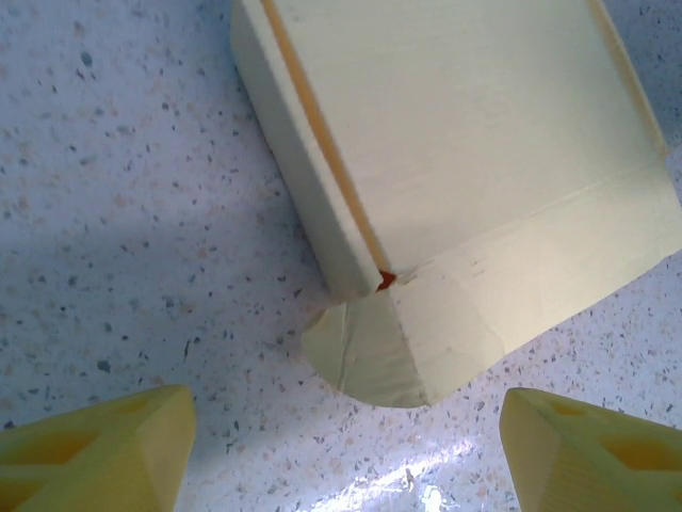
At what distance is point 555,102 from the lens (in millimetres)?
155

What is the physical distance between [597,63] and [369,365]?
6.07 inches

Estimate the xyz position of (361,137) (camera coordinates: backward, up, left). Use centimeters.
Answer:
(-12.4, 3.5, -0.6)

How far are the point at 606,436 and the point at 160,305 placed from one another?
127mm

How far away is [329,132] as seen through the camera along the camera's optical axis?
0.397 ft

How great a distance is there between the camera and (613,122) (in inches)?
6.50

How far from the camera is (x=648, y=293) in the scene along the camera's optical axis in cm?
21.7

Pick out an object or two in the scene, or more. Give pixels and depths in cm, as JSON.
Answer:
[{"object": "paper box", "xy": [458, 172], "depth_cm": 13.3}]

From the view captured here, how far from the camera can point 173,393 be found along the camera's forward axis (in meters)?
0.084

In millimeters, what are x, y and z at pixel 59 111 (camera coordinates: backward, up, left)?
(-138, 48, 95)

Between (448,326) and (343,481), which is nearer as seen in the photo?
(448,326)

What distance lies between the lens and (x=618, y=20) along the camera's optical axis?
25.1 cm

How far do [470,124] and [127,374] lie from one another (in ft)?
0.455

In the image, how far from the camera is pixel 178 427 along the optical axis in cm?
8.6

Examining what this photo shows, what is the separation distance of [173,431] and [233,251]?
7.6 cm

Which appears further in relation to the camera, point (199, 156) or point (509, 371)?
point (509, 371)

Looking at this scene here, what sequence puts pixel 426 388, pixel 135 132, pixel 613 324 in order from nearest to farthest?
pixel 426 388 → pixel 135 132 → pixel 613 324

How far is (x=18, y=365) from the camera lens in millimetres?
122
